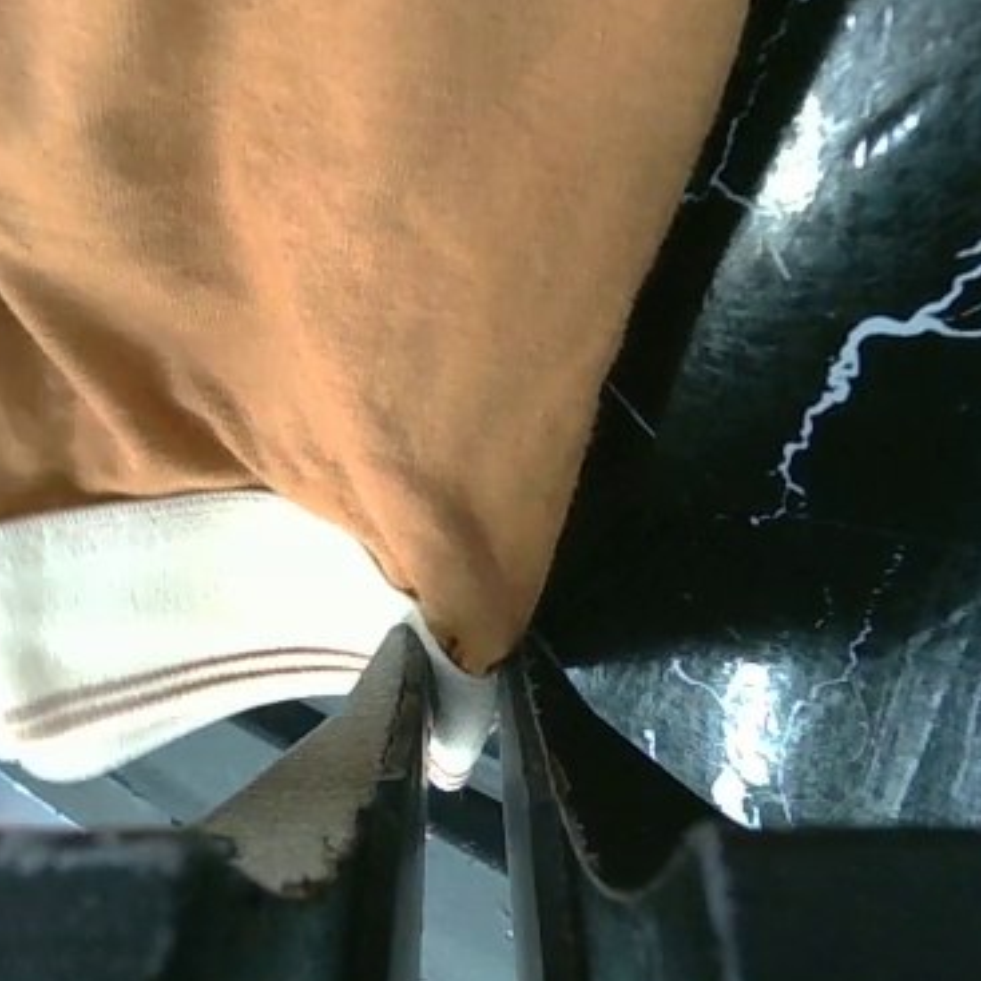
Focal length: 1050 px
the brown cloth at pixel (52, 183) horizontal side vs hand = left
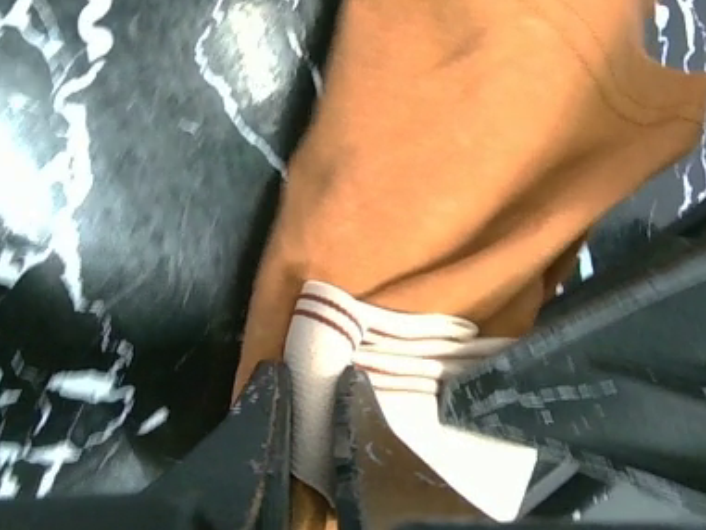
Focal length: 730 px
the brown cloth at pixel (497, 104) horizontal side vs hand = right
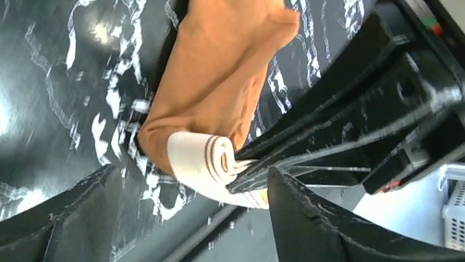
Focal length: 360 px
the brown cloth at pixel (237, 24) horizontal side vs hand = right
